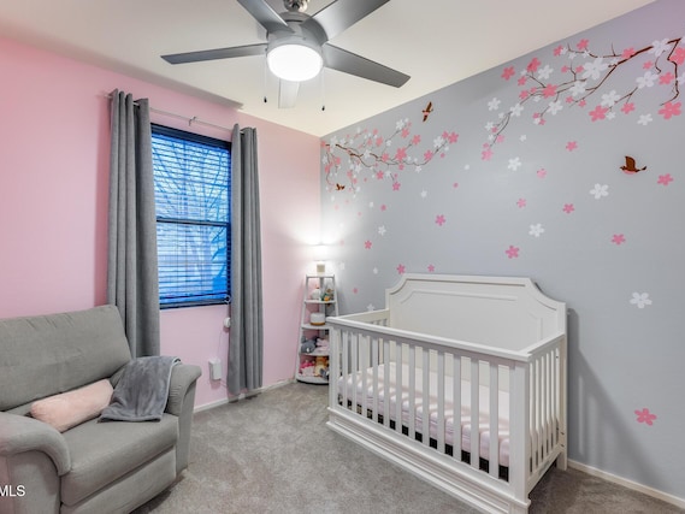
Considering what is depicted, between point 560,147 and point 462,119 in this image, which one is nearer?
point 560,147

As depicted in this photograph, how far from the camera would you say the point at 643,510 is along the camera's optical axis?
1788 millimetres

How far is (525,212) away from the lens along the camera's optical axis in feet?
7.65

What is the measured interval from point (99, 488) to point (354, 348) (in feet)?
5.12

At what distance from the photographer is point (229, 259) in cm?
307

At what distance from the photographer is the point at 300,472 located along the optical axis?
201 cm

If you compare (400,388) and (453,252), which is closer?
(400,388)

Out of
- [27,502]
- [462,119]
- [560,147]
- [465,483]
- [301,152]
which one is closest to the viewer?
[27,502]

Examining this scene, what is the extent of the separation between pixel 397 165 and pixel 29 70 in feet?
8.62

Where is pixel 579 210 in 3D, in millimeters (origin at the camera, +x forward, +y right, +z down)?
(2130, 1391, -276)

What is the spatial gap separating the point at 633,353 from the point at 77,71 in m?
3.77

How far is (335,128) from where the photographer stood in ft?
11.7

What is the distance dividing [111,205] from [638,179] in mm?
3156

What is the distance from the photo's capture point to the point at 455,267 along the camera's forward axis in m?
2.67

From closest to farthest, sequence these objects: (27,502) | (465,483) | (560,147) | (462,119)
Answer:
(27,502)
(465,483)
(560,147)
(462,119)

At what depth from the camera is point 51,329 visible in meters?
1.84

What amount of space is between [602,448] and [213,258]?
295 centimetres

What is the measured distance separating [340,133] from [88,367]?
2.89 metres

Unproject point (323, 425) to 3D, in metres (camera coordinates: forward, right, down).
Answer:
(2.60, -0.15, 1.26)

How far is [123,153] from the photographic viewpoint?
7.63ft

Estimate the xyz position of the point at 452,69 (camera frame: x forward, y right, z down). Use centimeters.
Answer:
(246, 75, -130)

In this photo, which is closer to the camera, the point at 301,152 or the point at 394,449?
the point at 394,449

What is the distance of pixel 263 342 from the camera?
10.5ft
